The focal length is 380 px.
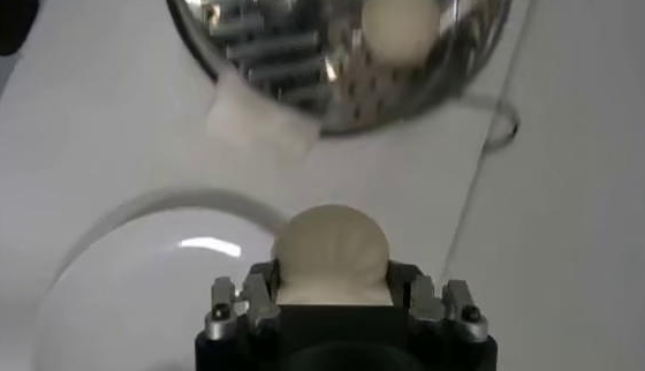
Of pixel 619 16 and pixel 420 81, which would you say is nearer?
pixel 420 81

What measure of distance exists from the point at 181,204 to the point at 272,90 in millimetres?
192

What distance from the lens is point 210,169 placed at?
1.506 ft

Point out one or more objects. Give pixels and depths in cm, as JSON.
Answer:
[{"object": "plate", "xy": [115, 300], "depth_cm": 42.6}]

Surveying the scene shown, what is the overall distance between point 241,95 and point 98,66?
192mm

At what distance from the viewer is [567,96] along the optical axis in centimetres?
61.5

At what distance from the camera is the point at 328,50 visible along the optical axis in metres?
0.35

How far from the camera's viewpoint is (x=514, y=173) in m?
0.59

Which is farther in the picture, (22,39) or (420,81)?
(22,39)

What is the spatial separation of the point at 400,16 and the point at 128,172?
339 millimetres

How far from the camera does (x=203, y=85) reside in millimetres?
455

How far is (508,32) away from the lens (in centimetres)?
58.9

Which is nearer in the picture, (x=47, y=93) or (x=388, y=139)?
(x=47, y=93)

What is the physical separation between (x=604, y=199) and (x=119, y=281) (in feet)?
2.47

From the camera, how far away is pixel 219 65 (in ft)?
1.12

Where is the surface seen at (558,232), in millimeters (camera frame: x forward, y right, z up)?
(621, 384, -76)

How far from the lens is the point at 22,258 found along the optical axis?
1.322 ft

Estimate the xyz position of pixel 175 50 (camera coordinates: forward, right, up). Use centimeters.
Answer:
(44.6, -17.7, 16.3)
